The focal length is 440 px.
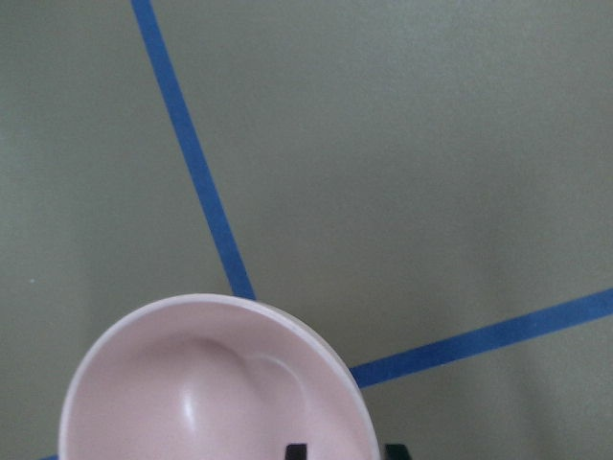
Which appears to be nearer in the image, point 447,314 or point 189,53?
point 447,314

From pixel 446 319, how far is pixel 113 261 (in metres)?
0.162

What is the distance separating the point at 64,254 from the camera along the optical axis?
0.228m

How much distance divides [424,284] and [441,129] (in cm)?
6.8

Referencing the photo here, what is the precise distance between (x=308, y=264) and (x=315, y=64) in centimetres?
9.2

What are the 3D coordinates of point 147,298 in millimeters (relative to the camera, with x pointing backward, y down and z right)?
(-221, 35, -79)

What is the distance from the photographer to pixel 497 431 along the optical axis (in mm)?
188

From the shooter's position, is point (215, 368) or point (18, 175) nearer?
point (215, 368)

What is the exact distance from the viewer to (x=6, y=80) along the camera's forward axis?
0.783 feet

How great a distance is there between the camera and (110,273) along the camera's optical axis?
22.2 cm

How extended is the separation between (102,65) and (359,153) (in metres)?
0.140

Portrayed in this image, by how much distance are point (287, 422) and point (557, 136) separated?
0.170 metres

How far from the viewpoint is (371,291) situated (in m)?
0.200

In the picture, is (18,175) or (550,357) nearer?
(550,357)

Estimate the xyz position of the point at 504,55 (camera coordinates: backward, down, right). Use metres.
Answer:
(-0.188, -0.074, 0.084)

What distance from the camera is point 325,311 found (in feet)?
0.677

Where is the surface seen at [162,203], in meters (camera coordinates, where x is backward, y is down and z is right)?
(-0.217, -0.012, -0.071)

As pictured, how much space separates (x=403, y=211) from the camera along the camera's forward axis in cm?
19.5

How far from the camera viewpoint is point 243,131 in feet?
0.689

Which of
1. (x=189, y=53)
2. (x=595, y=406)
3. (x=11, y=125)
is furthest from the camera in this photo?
(x=11, y=125)

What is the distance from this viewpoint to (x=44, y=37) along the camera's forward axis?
23.4 cm

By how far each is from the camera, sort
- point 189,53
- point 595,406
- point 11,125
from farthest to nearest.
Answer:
point 11,125
point 189,53
point 595,406

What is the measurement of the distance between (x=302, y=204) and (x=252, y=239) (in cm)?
2.9
